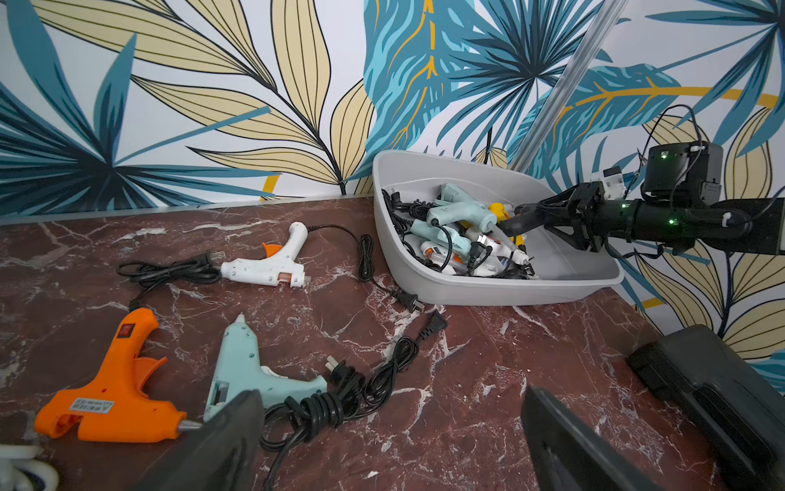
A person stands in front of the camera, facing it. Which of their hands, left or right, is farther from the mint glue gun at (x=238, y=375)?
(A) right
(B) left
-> B
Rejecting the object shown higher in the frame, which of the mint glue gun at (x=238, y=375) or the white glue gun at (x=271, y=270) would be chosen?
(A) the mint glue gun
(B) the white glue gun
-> A
